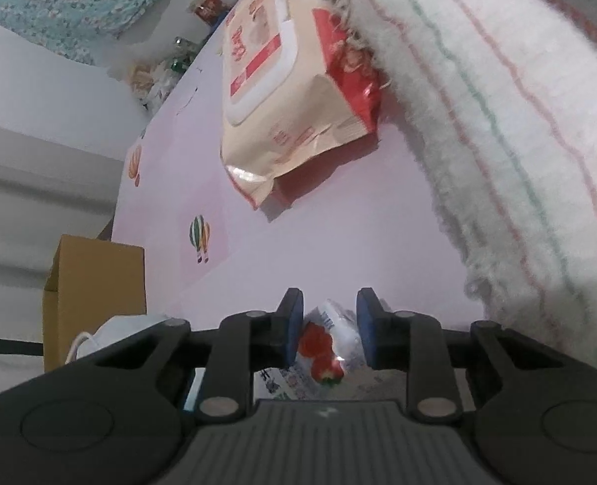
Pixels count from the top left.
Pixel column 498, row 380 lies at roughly 0.064m from the camera.
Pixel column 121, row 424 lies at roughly 0.053m from the camera.
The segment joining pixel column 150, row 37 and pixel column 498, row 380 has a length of 1.872m.
